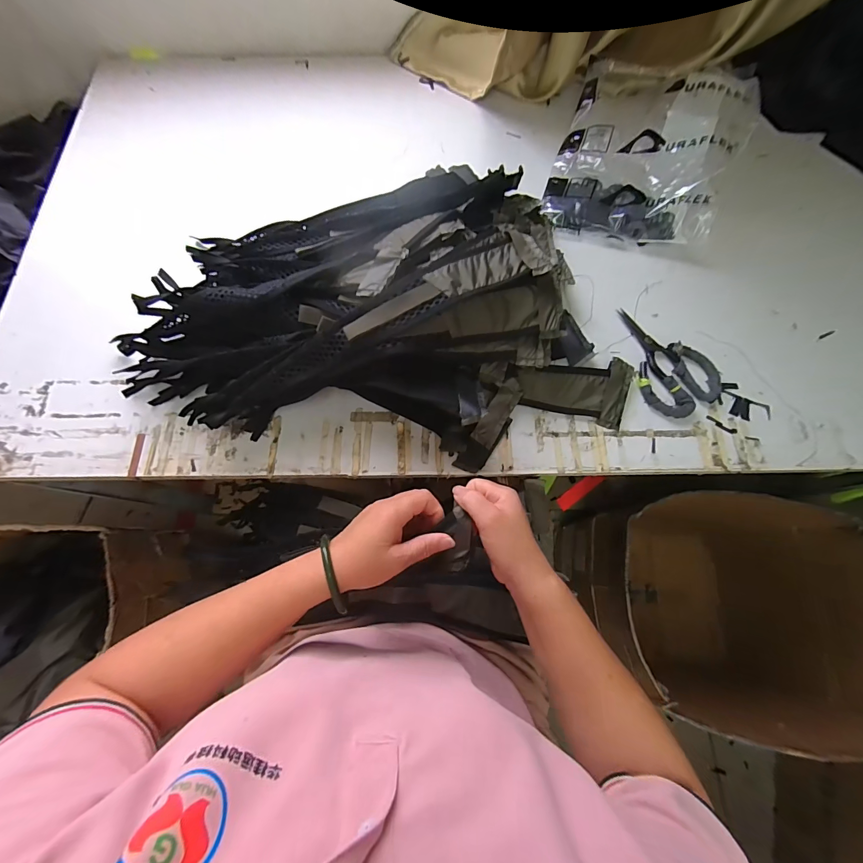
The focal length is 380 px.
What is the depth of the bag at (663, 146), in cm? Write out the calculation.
Edge pixels: (560, 145), (746, 145)
True size ≈ 30.5 cm
Size in pixels = 746 − 560 = 186 px
Distance from the camera = focal length × true size / size in pixels = 380 × 30.5 / 186 = 62.3 cm
